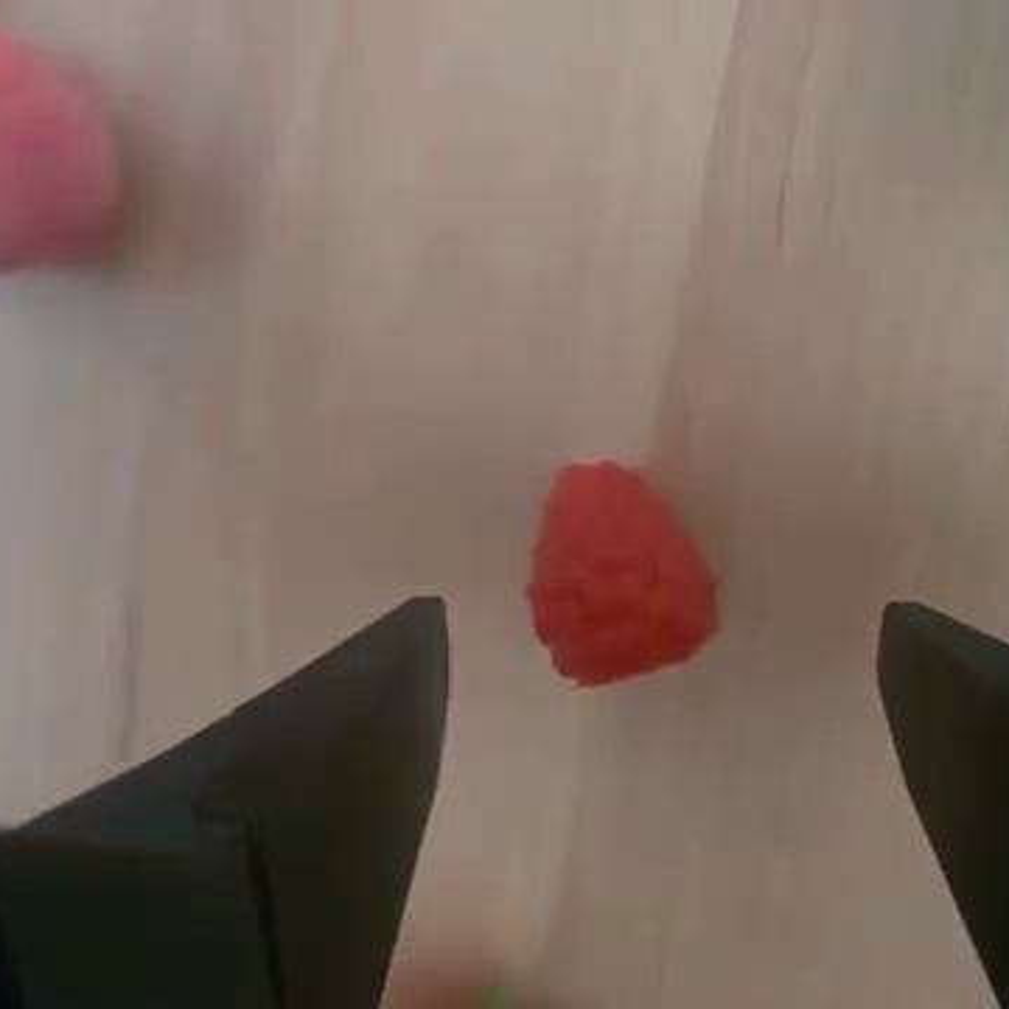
From this photo, how wide is the red raspberry? A rough figure will do. Spell it out.
Answer:
Twenty-one millimetres.
How far is the red raspberry from where the picture was taken? A rough figure will do. Spell it out.
Answer:
One hundred six millimetres.
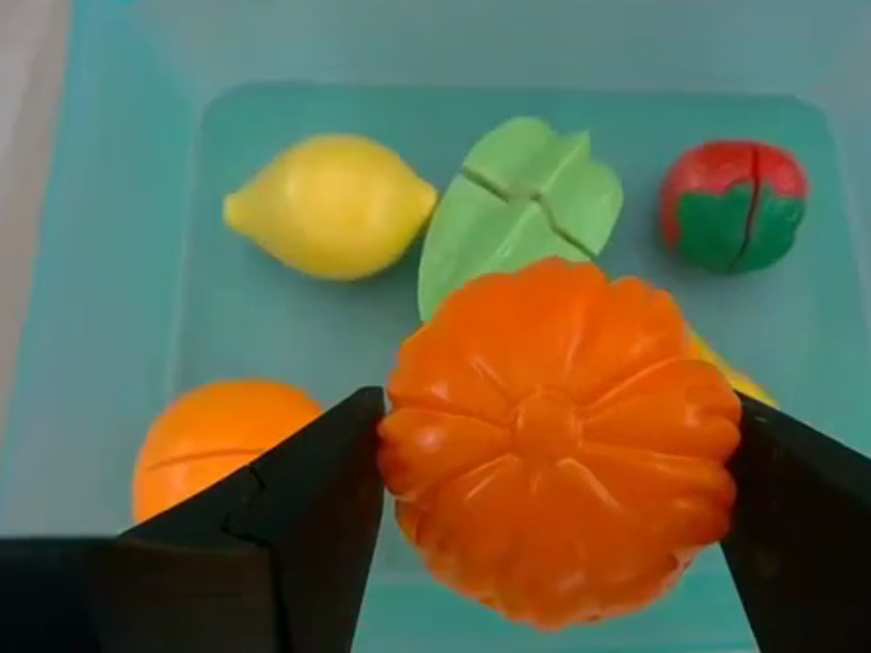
From this photo, how wide is the yellow lemon near x=333, y=208? A rough figure will do. Spell it out.
Answer:
Forty-six millimetres.
How far is the orange fruit near x=232, y=418 from where the picture was taken? A rough figure will do. Spell it out.
Answer:
One hundred fifty-two millimetres.
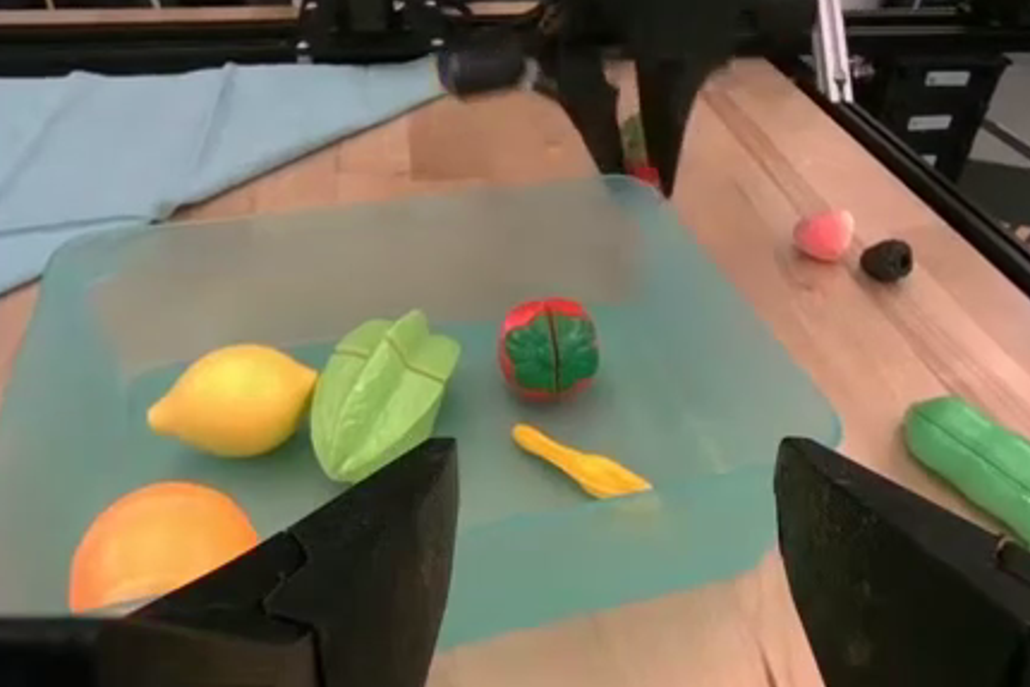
How far is the yellow lemon near x=233, y=405 from where the picture was taken? A rough figure will do. Spell it out.
Answer:
Two hundred eighty-seven millimetres.
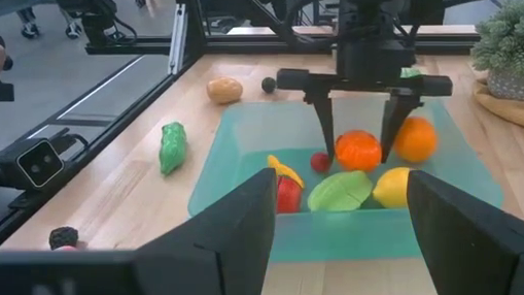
How far is the lemon near x=389, y=192 from where the picture was taken? A rough figure will do. Spell it out.
Answer:
Three hundred eighteen millimetres.
